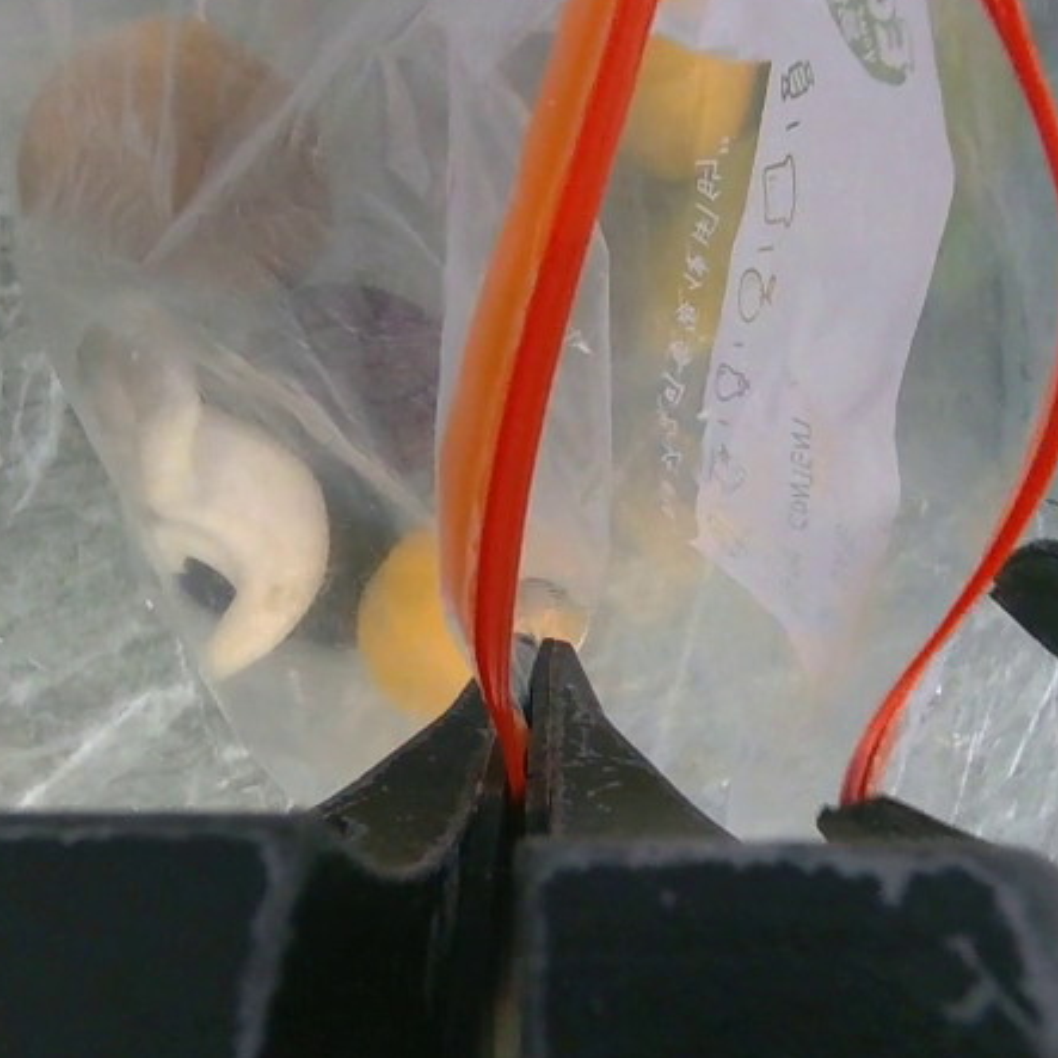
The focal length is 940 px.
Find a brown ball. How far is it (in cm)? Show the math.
Pixel: (154, 108)
Edges: (154, 267), (209, 27)
Size in the image = sqrt((209 - 154)**2 + (267 - 27)**2) = 246 px
True size ~ 7.5 cm
Depth = focal length * true size / size in the image = 940 * 7.5 / 246 = 28.7 cm
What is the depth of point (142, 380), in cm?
28.5
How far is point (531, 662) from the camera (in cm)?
12.9
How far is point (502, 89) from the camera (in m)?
0.333
